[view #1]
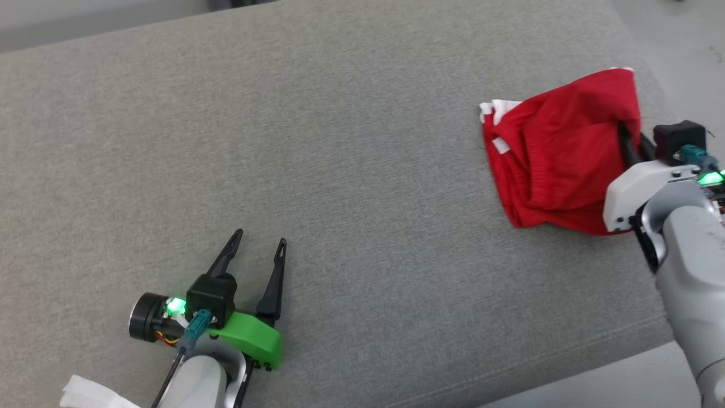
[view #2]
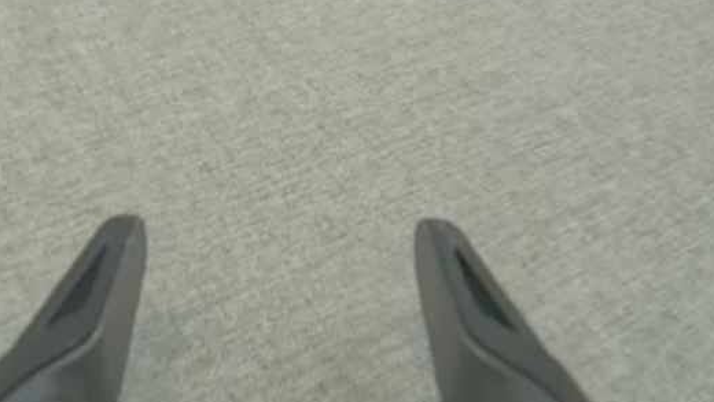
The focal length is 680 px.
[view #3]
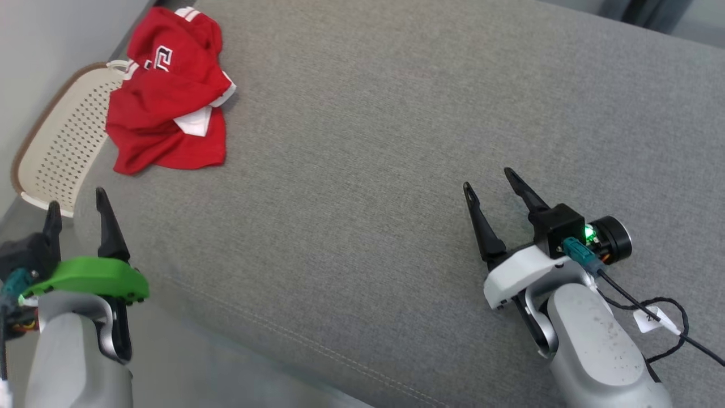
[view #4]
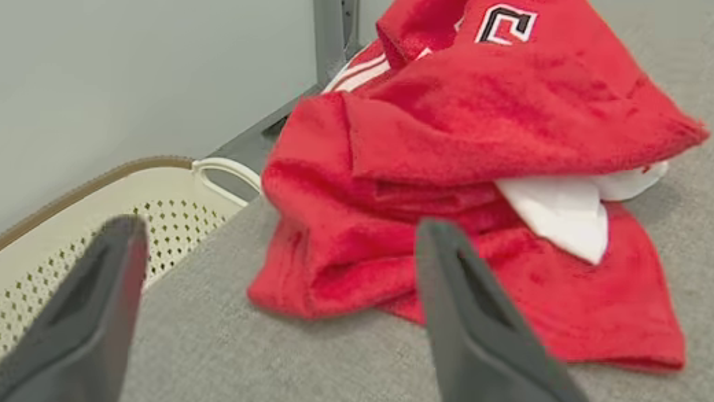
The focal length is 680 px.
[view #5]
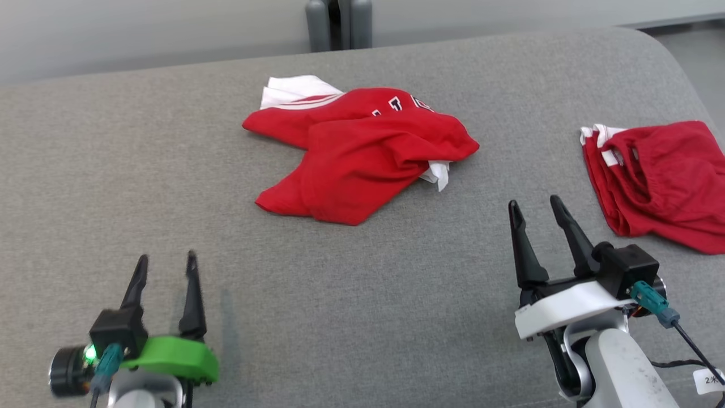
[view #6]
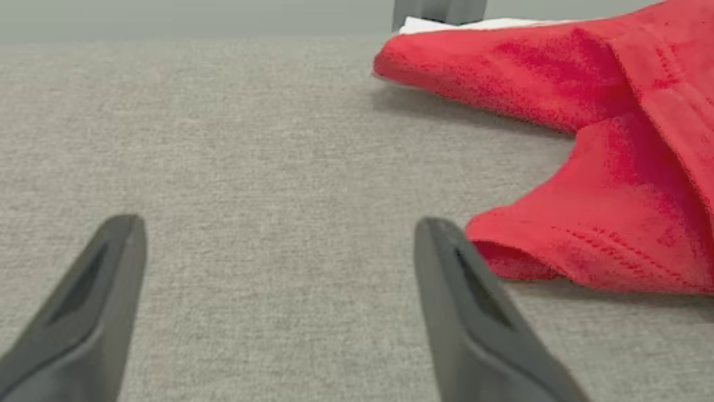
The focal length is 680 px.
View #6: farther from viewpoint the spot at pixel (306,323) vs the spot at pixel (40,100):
spot at pixel (40,100)
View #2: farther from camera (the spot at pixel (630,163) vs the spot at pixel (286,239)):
spot at pixel (630,163)
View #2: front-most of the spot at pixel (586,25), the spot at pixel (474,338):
spot at pixel (474,338)
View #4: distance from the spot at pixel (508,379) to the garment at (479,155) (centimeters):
17
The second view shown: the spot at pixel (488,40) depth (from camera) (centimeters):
19
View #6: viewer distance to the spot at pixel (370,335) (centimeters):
20
